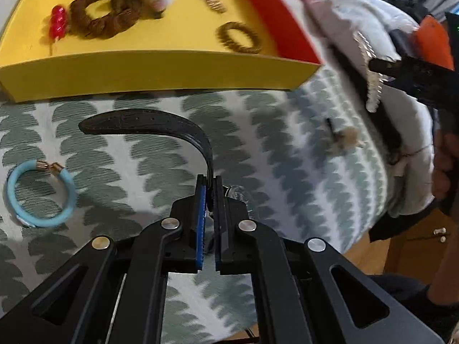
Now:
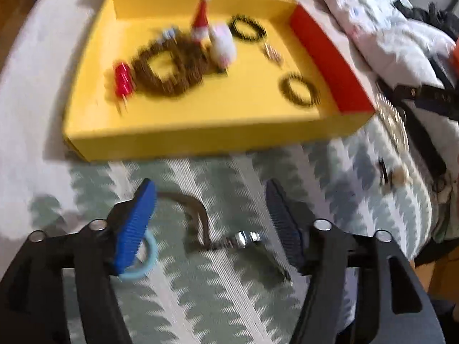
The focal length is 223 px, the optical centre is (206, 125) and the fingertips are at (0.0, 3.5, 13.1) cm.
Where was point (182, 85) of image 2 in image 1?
[113, 22]
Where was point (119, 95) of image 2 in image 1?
[53, 36]
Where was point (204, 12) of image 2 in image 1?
out of view
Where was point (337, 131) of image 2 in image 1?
[278, 79]
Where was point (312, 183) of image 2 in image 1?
[249, 132]
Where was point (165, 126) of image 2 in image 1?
[88, 54]
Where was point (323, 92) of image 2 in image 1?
[267, 43]
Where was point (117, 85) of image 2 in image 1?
[50, 26]
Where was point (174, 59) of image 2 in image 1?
[111, 3]
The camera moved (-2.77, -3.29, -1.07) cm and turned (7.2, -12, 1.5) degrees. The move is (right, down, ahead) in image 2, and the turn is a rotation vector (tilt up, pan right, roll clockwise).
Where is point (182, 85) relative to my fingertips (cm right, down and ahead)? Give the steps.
In image 1: (113, 22)
Lens distortion: too large to triangulate
Depth: about 24.4 cm
Right of the camera: about -2.8 cm
Down from the camera: about -4.5 cm
Offset = (right, down, depth) - fingertips = (-2.8, -4.5, 24.4) - (0.0, 3.5, 13.1) = (-2.8, -8.0, 11.3) cm
Between the fingers? no
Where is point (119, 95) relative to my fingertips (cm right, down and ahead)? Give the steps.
In image 1: (53, 36)
Lens distortion: too large to triangulate
Depth: about 23.2 cm
Right of the camera: about -9.7 cm
Down from the camera: about -3.4 cm
Offset = (right, down, depth) - fingertips = (-9.7, -3.4, 23.2) - (0.0, 3.5, 13.1) = (-9.7, -6.9, 10.1) cm
Between the fingers? no
